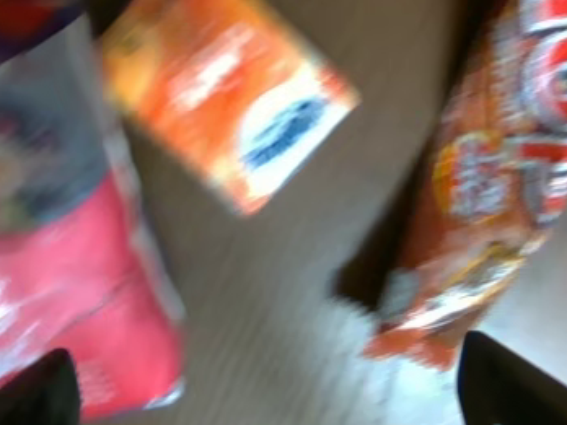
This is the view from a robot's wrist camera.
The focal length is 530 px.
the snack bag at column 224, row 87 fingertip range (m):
0.099
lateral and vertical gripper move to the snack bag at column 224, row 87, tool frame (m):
left by 0.010 and up by 0.033
